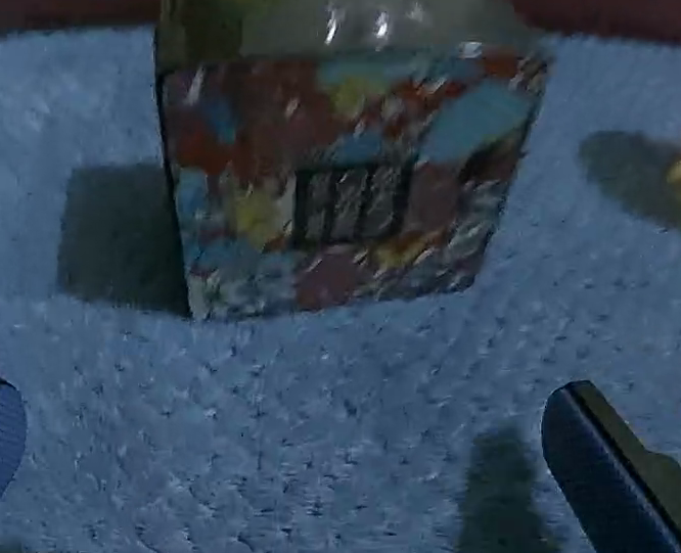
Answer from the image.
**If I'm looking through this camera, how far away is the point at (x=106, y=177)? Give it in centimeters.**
15.9

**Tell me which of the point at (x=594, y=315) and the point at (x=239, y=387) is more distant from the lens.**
point at (x=594, y=315)

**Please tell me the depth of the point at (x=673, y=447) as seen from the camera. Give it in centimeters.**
12.6

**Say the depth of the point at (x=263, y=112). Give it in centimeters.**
9.7

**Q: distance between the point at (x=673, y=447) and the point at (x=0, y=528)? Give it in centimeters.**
14.1

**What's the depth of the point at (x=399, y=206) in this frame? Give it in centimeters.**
12.2

